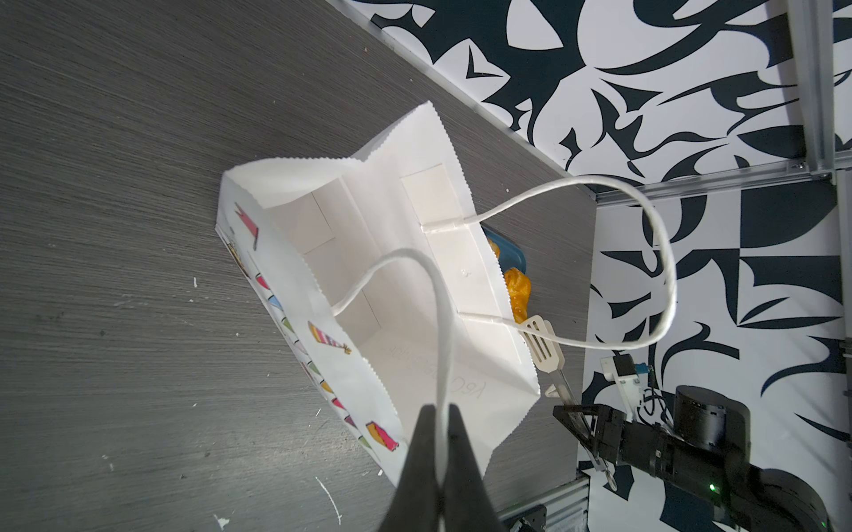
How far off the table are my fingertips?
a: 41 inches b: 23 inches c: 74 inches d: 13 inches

d

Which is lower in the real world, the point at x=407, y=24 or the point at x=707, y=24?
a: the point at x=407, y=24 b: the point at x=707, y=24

a

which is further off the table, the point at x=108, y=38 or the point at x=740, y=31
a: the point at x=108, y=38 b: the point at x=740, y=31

b

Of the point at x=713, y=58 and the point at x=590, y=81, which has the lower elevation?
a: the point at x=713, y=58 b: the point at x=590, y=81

b

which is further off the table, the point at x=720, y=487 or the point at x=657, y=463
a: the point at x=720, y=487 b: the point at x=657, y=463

a

